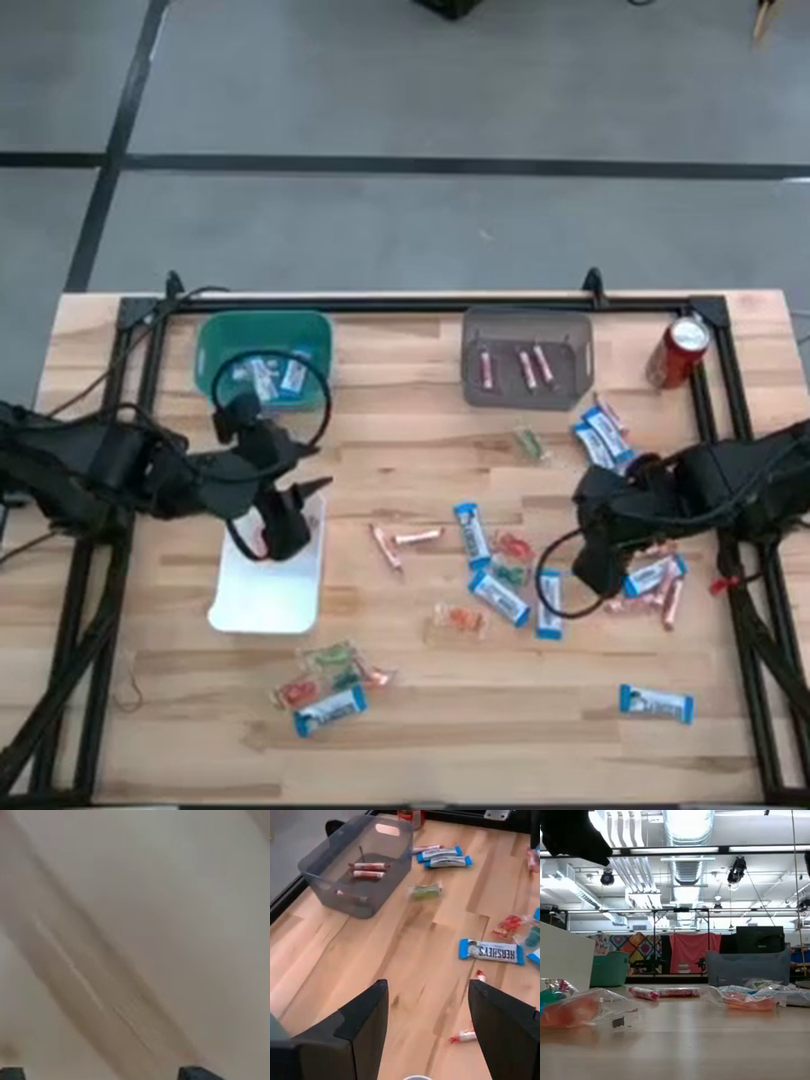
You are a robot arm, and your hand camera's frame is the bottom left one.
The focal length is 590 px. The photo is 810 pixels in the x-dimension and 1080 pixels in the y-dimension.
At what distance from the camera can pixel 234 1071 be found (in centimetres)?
18.9

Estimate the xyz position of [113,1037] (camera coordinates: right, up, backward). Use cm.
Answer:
(-0.7, -2.9, -18.8)

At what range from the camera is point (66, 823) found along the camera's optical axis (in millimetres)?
185

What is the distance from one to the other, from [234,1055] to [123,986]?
1.62 inches

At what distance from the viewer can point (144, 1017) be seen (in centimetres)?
18.8

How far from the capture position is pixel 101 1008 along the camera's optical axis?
18.7 cm

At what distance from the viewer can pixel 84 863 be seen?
0.186m

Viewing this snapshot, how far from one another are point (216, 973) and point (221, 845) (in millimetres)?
39

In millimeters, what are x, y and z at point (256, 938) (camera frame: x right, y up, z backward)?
(36, 2, -188)

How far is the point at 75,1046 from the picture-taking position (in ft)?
0.615

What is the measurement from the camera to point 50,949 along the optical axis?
186 mm

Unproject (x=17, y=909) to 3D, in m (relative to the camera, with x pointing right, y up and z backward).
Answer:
(-0.037, 0.011, -0.186)

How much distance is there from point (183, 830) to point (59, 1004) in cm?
6.5

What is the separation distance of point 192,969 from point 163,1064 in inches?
1.23

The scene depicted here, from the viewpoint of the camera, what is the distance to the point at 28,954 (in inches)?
7.33

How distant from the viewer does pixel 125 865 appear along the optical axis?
0.610 feet
